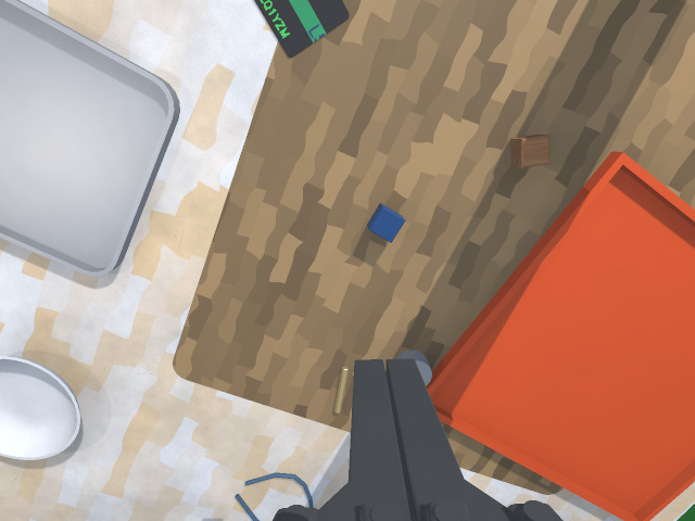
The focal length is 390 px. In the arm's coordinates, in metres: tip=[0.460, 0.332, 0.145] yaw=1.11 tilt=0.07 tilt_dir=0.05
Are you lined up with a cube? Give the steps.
Cube: pixel (386, 223)
Going straight down, the gripper lands at: (353, 231)
Offset right in the image ~ 0.026 m
Offset up in the image ~ 0.012 m
Image right, in the arm's axes = (cos(yaw), sin(yaw)) = (cos(1.11), sin(1.11)) = (0.445, 0.896)
Image up, in the arm's axes = (-sin(yaw), cos(yaw)) = (-0.896, 0.445)
Move = offset right * image right + offset up * image up = 0.026 * (0.445, 0.896) + 0.012 * (-0.896, 0.445) = (0.001, 0.029) m
Goal = tip + move = (0.460, 0.332) + (0.001, 0.029) = (0.461, 0.361) m
Distance to move = sqrt(0.001**2 + 0.029**2) = 0.029 m
Lined up (within 0.02 m)? 0.029 >= 0.02, so no
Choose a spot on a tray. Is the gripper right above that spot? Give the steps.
Tray: pixel (591, 350)
Going straight down, the gripper lands at: (353, 231)
Offset right in the image ~ 0.227 m
Offset up in the image ~ -0.125 m
Image right, in the arm's axes = (cos(yaw), sin(yaw)) = (cos(1.11), sin(1.11)) = (0.445, 0.896)
Image up, in the arm's axes = (-sin(yaw), cos(yaw)) = (-0.896, 0.445)
Move = offset right * image right + offset up * image up = 0.227 * (0.445, 0.896) + (-0.125) * (-0.896, 0.445) = (0.213, 0.148) m
Goal = tip + move = (0.460, 0.332) + (0.213, 0.148) = (0.673, 0.480) m
Distance to move = sqrt(0.213**2 + 0.148**2) = 0.259 m
Lined up (within 0.02 m)? 0.259 >= 0.02, so no
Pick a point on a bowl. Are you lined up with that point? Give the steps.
Bowl: pixel (35, 410)
Going straight down, the gripper lands at: (353, 231)
Offset right in the image ~ -0.311 m
Offset up in the image ~ -0.165 m
Image right, in the arm's axes = (cos(yaw), sin(yaw)) = (cos(1.11), sin(1.11)) = (0.445, 0.896)
Image up, in the arm's axes = (-sin(yaw), cos(yaw)) = (-0.896, 0.445)
Move = offset right * image right + offset up * image up = -0.311 * (0.445, 0.896) + (-0.165) * (-0.896, 0.445) = (0.009, -0.352) m
Goal = tip + move = (0.460, 0.332) + (0.009, -0.352) = (0.469, -0.020) m
Distance to move = sqrt(0.009**2 + (-0.352)**2) = 0.352 m
Lined up (within 0.02 m)? 0.352 >= 0.02, so no
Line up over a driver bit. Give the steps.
Driver bit: pixel (341, 390)
Going straight down, the gripper lands at: (353, 231)
Offset right in the image ~ -0.015 m
Offset up in the image ~ -0.156 m
Image right, in the arm's axes = (cos(yaw), sin(yaw)) = (cos(1.11), sin(1.11)) = (0.445, 0.896)
Image up, in the arm's axes = (-sin(yaw), cos(yaw)) = (-0.896, 0.445)
Move = offset right * image right + offset up * image up = -0.015 * (0.445, 0.896) + (-0.156) * (-0.896, 0.445) = (0.133, -0.083) m
Goal = tip + move = (0.460, 0.332) + (0.133, -0.083) = (0.593, 0.249) m
Distance to move = sqrt(0.133**2 + (-0.083)**2) = 0.157 m
Lined up before the move (within 0.02 m)? 0.157 >= 0.02, so no
